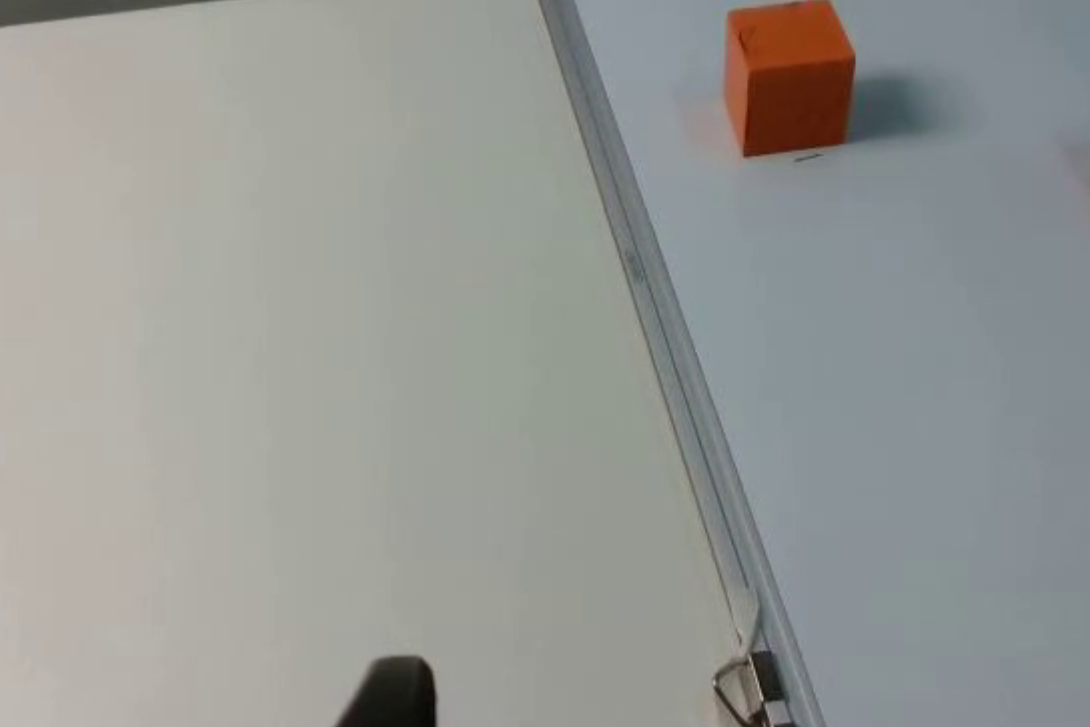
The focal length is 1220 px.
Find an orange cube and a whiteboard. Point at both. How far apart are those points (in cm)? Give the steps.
Orange cube: at (792, 59), depth ~ 56.5 cm
Whiteboard: at (902, 299), depth ~ 53.4 cm
Difference across the image ~ 11.9 cm
Depth difference = 56.5 - 53.4 = 3.1 cm
Distance = sqrt(difference across the image**2 + depth difference**2) = sqrt(11.9**2 + 3.1**2) = 12.3 cm
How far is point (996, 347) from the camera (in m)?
0.512
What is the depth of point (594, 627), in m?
0.446
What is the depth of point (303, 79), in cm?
69.2
